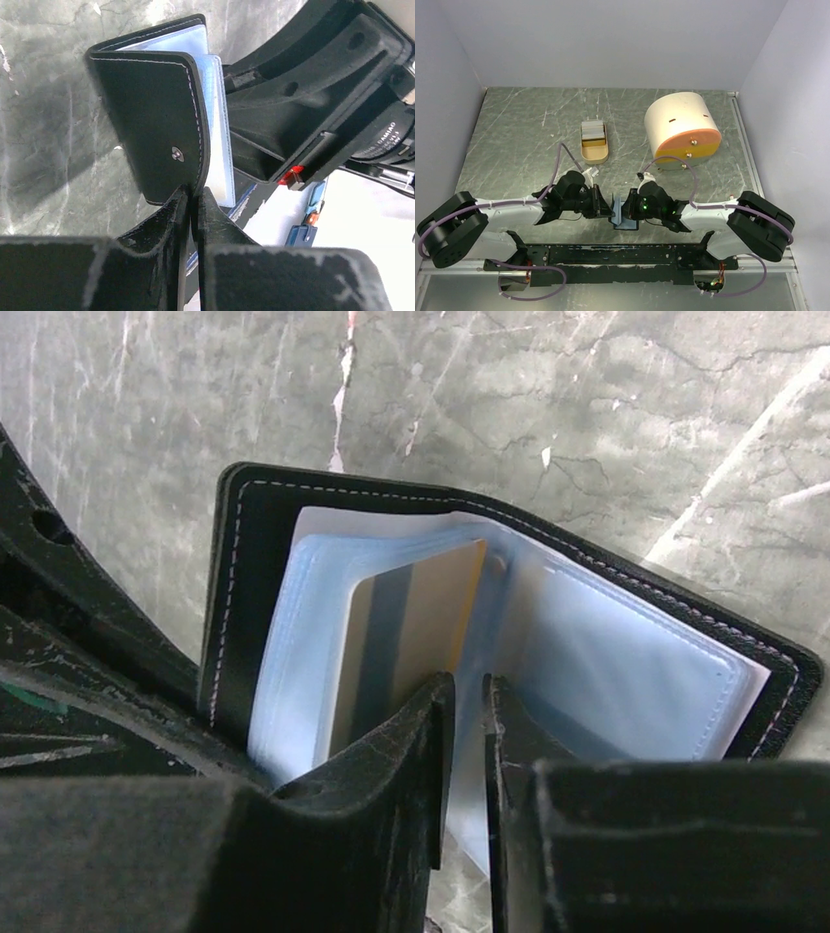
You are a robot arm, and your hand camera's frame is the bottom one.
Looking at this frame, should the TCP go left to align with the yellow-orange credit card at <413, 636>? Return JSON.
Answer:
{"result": true}
